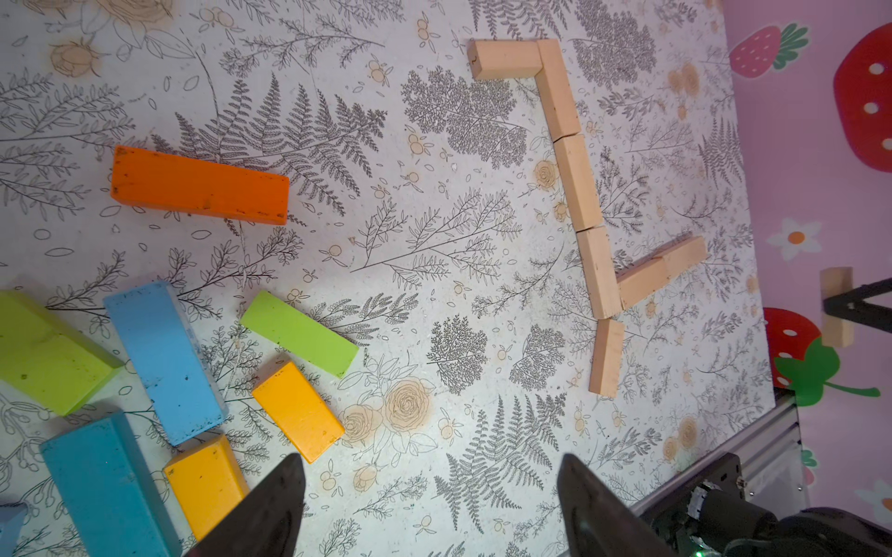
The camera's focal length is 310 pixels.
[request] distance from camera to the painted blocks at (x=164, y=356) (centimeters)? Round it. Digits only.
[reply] 18
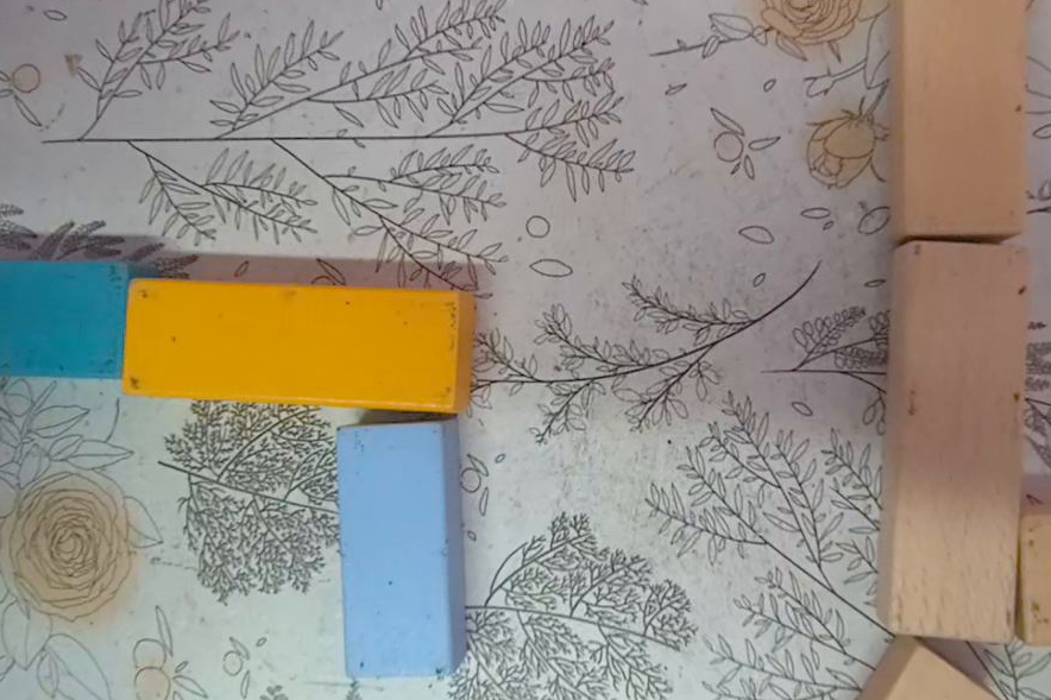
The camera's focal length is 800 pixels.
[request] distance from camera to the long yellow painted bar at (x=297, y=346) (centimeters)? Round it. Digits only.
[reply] 21
